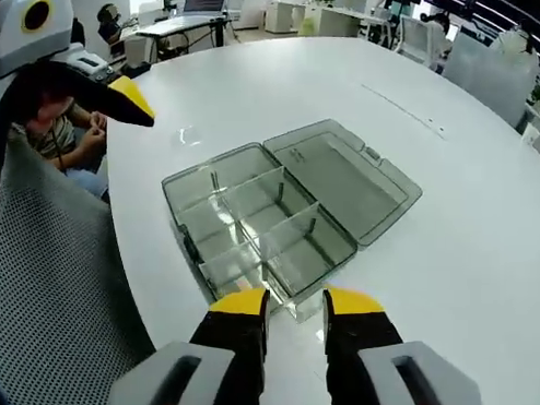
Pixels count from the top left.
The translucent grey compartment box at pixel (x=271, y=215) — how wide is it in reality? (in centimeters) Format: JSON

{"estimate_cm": 16.5}

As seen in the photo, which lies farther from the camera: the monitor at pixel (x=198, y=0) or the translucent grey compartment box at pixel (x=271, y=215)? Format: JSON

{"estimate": "monitor"}

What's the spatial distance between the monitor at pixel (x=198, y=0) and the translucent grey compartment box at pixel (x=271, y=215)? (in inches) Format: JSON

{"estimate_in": 38.5}

